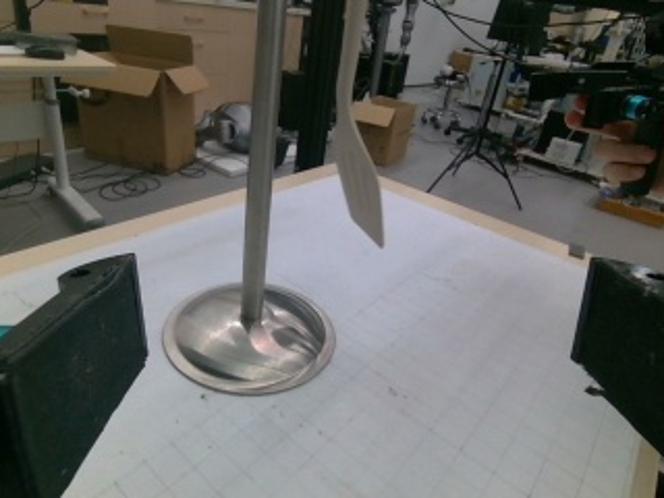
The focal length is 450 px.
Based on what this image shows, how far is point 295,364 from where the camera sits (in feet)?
1.22

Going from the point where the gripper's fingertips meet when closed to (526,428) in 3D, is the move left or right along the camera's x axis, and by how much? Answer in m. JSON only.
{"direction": "right", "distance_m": 0.145}

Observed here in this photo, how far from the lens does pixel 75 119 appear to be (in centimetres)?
234.8

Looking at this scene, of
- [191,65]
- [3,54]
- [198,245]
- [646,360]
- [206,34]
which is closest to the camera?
[646,360]

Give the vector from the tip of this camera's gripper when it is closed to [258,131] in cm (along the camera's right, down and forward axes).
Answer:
(-5.7, -8.9, 20.1)

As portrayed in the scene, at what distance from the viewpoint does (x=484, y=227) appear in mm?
714

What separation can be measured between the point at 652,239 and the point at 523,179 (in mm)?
952

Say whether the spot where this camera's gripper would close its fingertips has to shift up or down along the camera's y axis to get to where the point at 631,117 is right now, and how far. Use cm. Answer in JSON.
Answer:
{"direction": "up", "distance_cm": 10.2}

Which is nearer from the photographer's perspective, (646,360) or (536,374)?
(646,360)

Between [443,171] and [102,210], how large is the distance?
2.14 metres

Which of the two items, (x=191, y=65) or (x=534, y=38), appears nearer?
(x=191, y=65)

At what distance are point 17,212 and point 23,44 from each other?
0.67m

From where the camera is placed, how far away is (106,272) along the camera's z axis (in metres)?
0.07

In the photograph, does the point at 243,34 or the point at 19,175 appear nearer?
the point at 19,175

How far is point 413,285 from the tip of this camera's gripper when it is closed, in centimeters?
42.1

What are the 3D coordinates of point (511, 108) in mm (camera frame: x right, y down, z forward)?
(1489, -1167, 3794)

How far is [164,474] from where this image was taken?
276mm

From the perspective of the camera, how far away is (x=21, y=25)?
1.71 metres

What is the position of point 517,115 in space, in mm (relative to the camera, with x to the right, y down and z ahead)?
(1503, -1087, 3702)

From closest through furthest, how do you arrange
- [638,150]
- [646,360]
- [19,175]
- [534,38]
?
[646,360] < [638,150] < [19,175] < [534,38]

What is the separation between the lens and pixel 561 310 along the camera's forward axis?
52.0 cm

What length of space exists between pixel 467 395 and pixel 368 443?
10.5cm

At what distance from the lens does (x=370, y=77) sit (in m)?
3.54

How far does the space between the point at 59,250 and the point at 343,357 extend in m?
0.33

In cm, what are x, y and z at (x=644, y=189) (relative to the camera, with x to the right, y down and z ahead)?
(27.3, -5.2, 40.4)

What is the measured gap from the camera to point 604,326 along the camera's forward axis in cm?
8.4

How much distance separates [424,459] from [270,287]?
22.1cm
